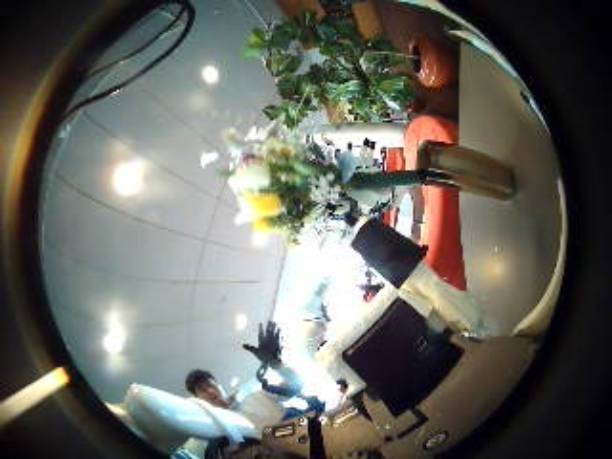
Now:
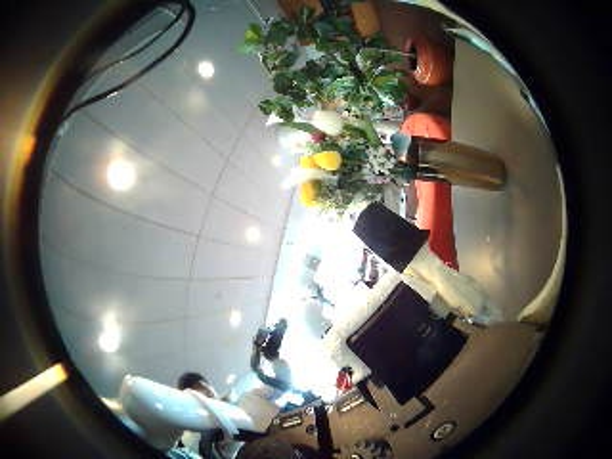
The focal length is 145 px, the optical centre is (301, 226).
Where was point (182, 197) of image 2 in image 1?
[188, 201]
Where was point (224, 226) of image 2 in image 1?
[230, 230]
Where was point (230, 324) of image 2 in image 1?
[235, 326]
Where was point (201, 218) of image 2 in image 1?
[207, 222]
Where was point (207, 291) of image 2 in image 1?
[212, 294]
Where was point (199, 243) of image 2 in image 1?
[205, 247]
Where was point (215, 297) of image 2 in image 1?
[220, 300]
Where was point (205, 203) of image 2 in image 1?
[211, 207]
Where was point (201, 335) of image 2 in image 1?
[205, 337]
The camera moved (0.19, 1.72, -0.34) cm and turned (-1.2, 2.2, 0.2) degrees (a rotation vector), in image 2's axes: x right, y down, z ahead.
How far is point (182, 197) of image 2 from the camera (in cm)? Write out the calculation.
In image 1: (188, 201)
Lens distortion: too large to triangulate
Estimated depth ≈ 150.9 cm
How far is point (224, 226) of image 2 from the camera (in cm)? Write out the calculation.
In image 1: (230, 230)
Lens distortion: small
Corrected for the turn = (230, 230) rotated by (1.2, -2.2, -0.2) degrees = (223, 227)
Disparity in x = 223 - 224 = -1 px, too small to triangulate
Estimated depth ≈ 221.0 cm
